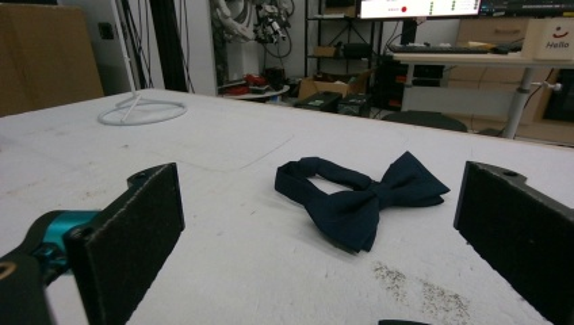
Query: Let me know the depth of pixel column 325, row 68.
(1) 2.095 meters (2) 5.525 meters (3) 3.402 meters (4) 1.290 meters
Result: 3
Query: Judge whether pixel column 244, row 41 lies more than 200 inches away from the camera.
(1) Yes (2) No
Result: 2
